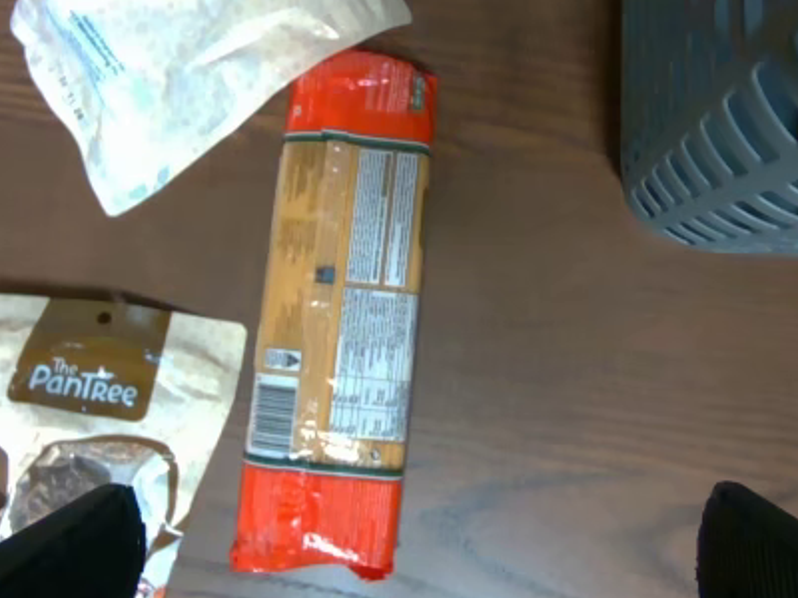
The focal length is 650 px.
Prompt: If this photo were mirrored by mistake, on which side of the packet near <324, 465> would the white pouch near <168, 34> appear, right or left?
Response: Right

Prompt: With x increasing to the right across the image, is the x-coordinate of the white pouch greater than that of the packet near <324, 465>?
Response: No

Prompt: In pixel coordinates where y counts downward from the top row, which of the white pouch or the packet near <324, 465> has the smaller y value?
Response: The white pouch

